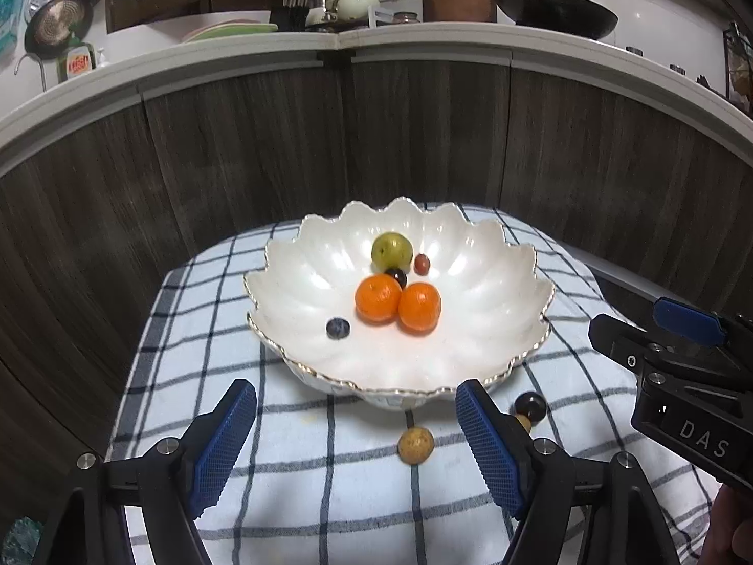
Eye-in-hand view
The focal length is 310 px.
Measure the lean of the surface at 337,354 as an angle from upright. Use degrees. About 80 deg
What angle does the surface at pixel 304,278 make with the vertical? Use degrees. About 43 deg
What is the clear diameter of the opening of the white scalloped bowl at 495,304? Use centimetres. About 27.5 cm
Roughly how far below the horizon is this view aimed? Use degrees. About 38 deg
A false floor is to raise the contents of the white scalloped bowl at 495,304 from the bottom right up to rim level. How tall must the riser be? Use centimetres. About 6.2 cm
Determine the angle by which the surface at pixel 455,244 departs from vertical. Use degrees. About 40 deg
